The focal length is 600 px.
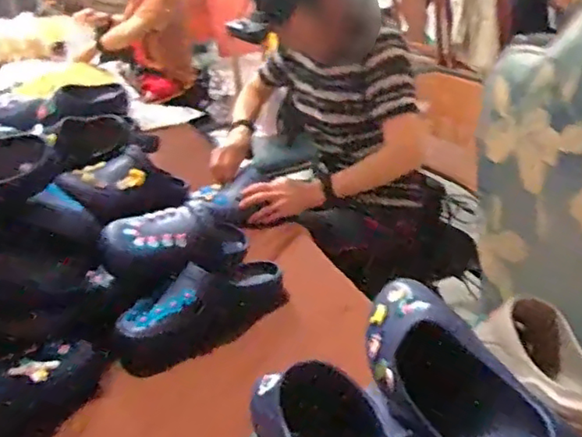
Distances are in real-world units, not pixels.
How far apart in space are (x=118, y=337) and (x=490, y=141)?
57.6cm

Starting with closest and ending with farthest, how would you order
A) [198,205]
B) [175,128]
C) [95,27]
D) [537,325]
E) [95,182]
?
[537,325]
[198,205]
[95,182]
[175,128]
[95,27]

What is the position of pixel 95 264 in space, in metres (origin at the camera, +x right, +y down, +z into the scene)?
(-0.300, 0.070, 0.917)

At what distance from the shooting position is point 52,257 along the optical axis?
87.6cm

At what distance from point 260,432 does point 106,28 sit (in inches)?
92.18

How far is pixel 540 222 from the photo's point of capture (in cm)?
64.3

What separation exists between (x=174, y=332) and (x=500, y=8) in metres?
2.260

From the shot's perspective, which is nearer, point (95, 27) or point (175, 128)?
point (175, 128)

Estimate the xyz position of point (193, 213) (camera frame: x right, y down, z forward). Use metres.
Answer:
(-0.162, -0.008, 0.991)

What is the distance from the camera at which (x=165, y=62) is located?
8.935ft

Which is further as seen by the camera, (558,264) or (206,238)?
(206,238)

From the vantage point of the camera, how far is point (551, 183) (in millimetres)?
620

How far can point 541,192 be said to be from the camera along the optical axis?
0.637m

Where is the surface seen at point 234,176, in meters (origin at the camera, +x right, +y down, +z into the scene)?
(-0.124, -0.092, 1.314)

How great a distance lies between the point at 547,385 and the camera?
0.553 m

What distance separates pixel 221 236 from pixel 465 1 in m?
2.030

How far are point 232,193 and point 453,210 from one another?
1.837 feet

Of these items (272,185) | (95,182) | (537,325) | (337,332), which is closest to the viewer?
(537,325)

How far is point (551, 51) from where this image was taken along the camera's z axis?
61.0cm

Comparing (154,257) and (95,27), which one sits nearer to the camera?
(154,257)

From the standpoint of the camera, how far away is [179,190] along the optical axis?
125.5 centimetres

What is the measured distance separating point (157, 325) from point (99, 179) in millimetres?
414

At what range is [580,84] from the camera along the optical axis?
1.867 feet
